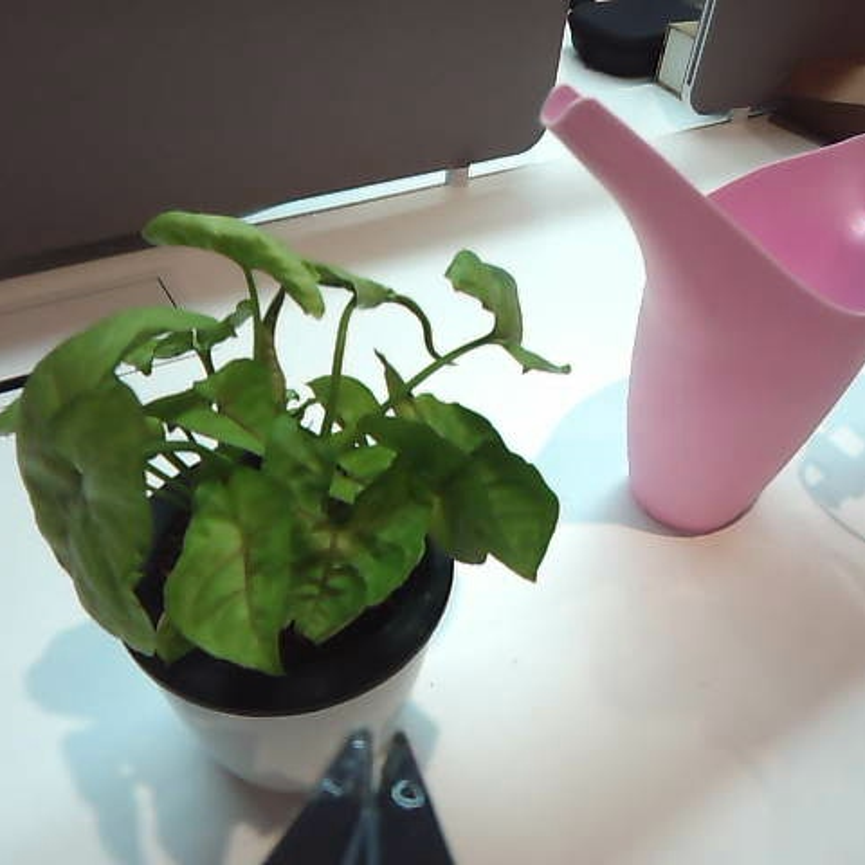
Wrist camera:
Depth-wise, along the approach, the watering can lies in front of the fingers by 10.8 in.
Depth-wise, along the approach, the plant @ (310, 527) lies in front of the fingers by 5.4 in.
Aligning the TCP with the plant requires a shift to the left.
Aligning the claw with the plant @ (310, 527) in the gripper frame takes 1.5 in to the left and 2.6 in down.
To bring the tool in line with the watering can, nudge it right.
